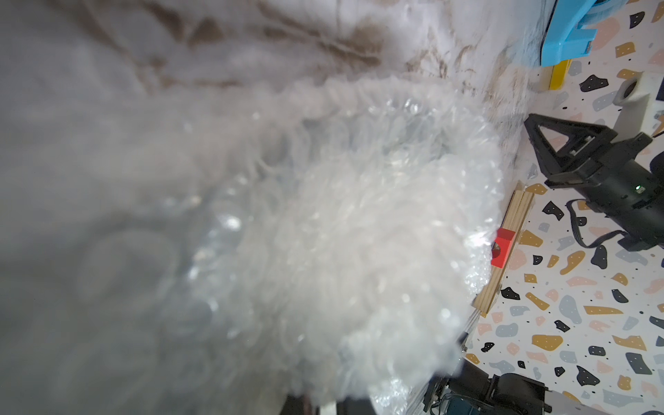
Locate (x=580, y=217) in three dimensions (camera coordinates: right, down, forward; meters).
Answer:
(0.581, 0.013, 0.534)

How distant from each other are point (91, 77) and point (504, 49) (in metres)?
0.246

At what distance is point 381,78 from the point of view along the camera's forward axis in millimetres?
90

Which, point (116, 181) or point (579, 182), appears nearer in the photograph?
point (116, 181)

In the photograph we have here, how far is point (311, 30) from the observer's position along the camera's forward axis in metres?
0.066

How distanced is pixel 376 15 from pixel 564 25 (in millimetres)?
324

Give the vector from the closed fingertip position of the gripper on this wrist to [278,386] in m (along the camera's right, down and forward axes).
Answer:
(-0.016, 0.003, -0.020)

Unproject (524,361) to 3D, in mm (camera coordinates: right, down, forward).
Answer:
(543, 389, 641)

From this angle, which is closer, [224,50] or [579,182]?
[224,50]

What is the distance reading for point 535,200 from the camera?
584 millimetres

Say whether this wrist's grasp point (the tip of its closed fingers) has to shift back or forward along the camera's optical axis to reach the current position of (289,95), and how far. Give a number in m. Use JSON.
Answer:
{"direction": "back", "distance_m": 0.030}

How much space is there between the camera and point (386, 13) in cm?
8.4

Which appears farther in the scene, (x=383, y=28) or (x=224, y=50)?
(x=383, y=28)

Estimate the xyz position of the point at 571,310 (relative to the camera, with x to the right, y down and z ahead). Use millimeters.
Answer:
(591, 224, 563)

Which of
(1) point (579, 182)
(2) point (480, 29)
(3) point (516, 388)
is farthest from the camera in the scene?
(3) point (516, 388)

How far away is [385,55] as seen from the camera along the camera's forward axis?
0.089 metres

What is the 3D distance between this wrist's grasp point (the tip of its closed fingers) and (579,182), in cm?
37.3

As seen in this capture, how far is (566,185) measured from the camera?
0.309 metres

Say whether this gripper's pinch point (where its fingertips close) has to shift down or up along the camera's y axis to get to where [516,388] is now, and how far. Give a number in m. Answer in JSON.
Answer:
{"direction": "down", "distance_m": 0.222}

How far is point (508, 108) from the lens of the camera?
242 mm

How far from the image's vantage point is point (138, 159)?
0.047 metres

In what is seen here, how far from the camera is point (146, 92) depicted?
0.149 feet

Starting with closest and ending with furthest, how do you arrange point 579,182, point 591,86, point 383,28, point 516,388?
point 383,28 → point 579,182 → point 516,388 → point 591,86

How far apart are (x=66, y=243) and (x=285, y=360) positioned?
0.202 feet

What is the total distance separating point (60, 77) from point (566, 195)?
79.0cm

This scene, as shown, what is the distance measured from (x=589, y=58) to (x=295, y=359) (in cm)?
80.7

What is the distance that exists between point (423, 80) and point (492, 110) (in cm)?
13.9
